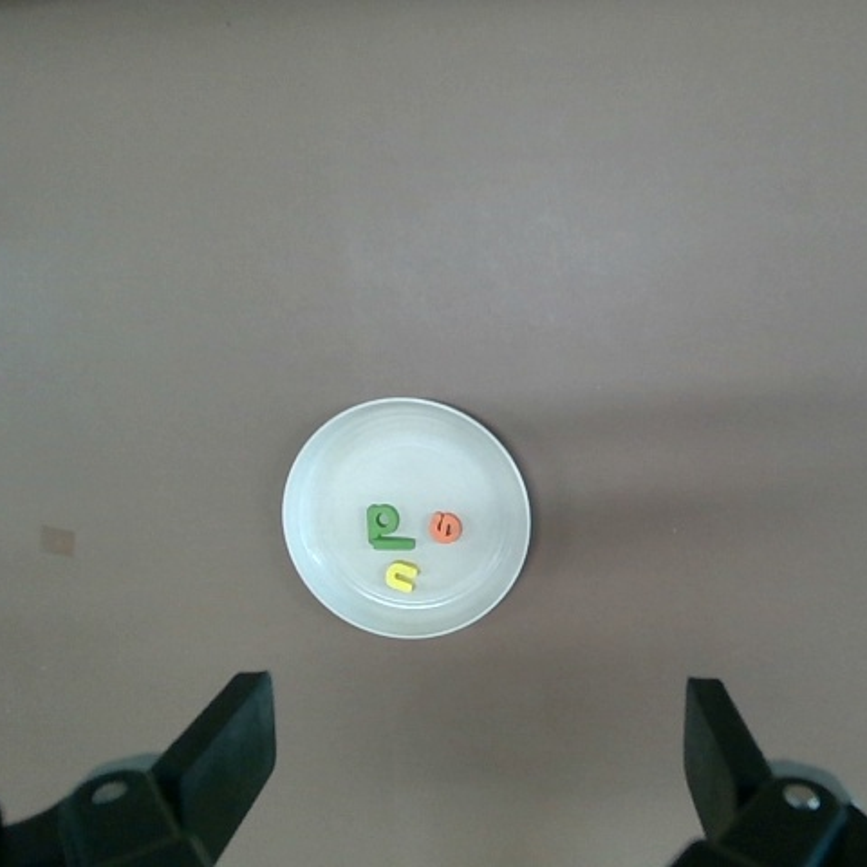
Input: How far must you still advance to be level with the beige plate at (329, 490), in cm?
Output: 41.2cm
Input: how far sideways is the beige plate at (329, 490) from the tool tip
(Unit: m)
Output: Left 0.152m
